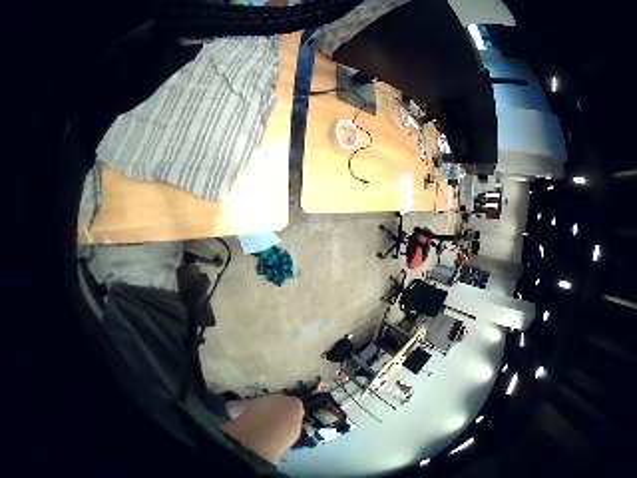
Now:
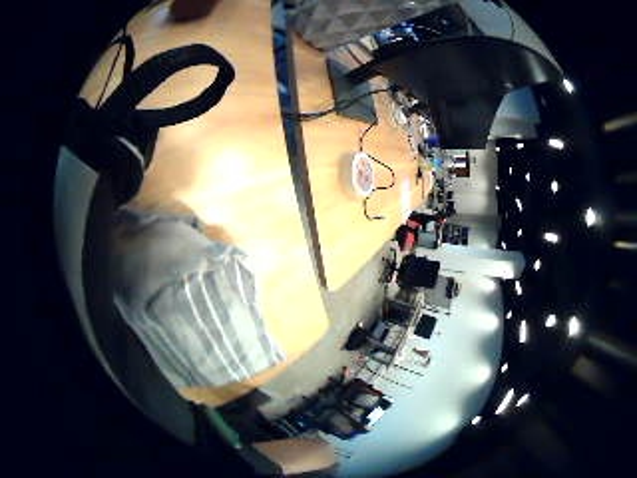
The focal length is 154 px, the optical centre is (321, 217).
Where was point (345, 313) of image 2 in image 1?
[336, 317]
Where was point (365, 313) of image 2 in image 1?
[358, 328]
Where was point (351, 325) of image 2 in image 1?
[339, 334]
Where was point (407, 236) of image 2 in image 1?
[415, 251]
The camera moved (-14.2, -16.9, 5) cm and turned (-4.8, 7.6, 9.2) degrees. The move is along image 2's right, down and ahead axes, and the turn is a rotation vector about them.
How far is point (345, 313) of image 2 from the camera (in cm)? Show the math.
Match in image 1: (336, 317)
Lens distortion: too large to triangulate
Depth ≈ 175.1 cm
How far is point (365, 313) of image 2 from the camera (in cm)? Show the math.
Match in image 1: (358, 328)
Lens distortion: too large to triangulate
Depth ≈ 205.7 cm
